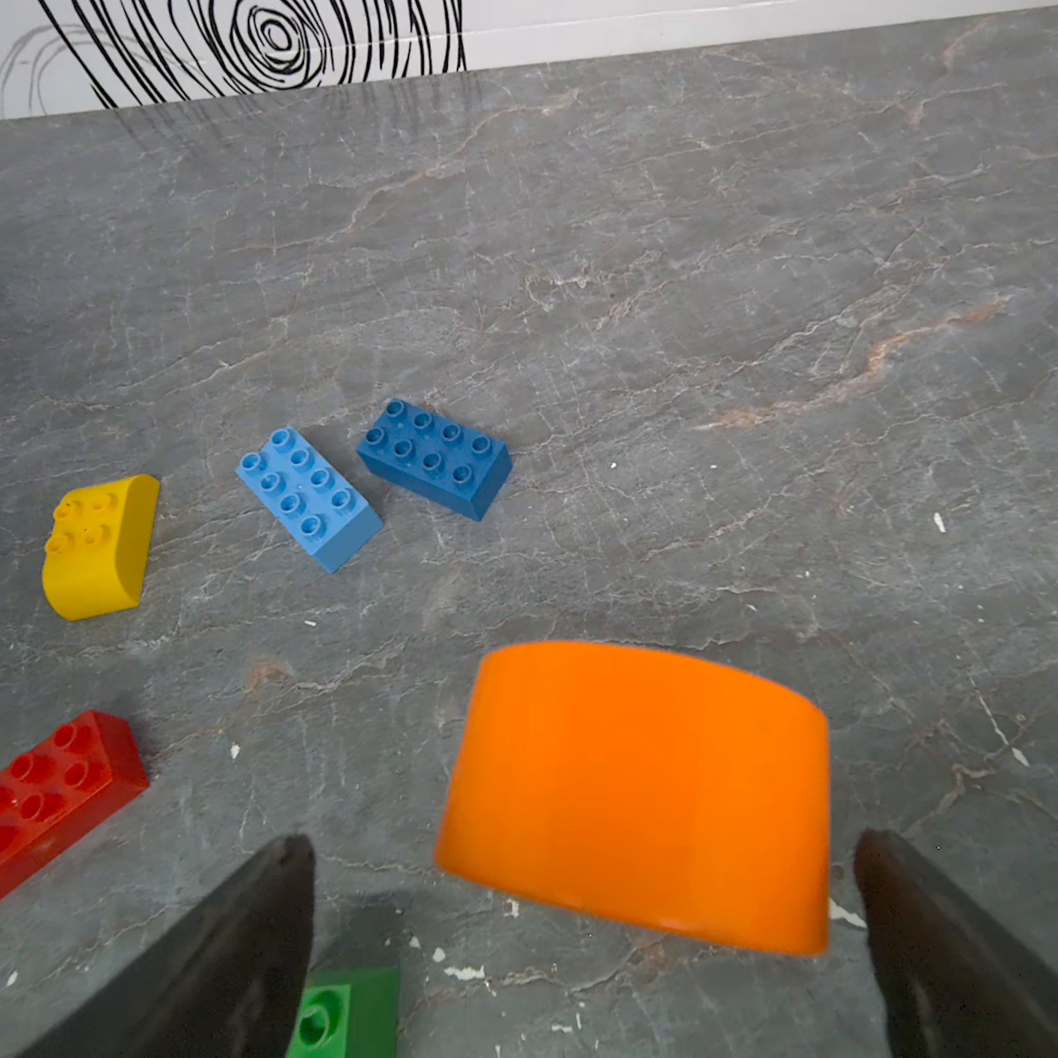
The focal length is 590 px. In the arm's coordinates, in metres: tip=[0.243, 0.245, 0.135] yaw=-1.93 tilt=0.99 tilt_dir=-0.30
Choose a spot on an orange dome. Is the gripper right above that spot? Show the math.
Orange dome: pixel (639, 796)
Where the gripper would land: (592, 865)
Offset right in the picture ≈ 0.008 m
Offset up in the picture ≈ 0.007 m
Picture right, in the arm's axes = (cos(yaw), sin(yaw)) = (cos(-1.93), sin(-1.93)) = (-0.352, -0.936)
Picture up, in the arm's axes = (-sin(yaw), cos(yaw)) = (0.936, -0.352)
Move = offset right × picture right + offset up × picture up = 0.008 × (-0.352, -0.936) + 0.007 × (0.936, -0.352) = (0.004, -0.010) m
Goal = tip + move = (0.243, 0.245) + (0.004, -0.010) = (0.247, 0.235) m
Distance to move = √(0.004² + (-0.010)²) = 0.011 m
Lined up (within 0.02 m)? 0.011 < 0.02, so yes
